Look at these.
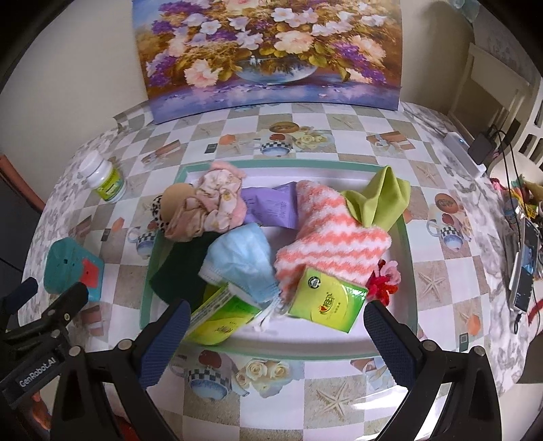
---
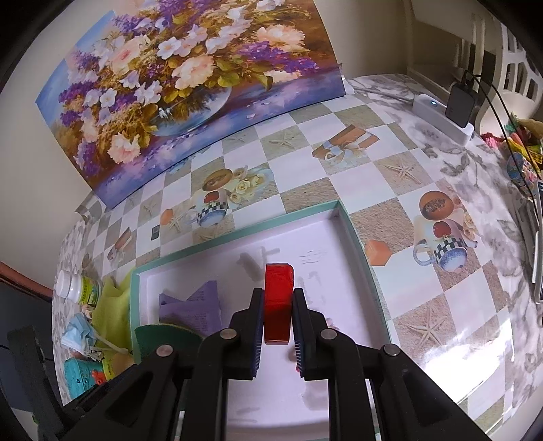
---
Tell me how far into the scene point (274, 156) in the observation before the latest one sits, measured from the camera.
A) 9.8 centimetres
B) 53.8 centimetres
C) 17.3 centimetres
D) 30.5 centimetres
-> D
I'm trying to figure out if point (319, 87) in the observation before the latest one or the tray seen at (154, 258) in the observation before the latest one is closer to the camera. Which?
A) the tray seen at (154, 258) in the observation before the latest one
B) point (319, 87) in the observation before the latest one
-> A
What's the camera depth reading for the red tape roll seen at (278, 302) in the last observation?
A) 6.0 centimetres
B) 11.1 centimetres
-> B
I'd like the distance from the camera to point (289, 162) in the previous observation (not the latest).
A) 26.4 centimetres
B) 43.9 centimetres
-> A
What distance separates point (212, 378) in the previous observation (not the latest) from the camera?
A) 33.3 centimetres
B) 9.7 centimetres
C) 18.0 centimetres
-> C
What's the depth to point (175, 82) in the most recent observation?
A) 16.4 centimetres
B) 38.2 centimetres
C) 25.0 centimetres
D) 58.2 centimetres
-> C
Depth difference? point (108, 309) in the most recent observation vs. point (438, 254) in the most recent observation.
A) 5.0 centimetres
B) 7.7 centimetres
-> A
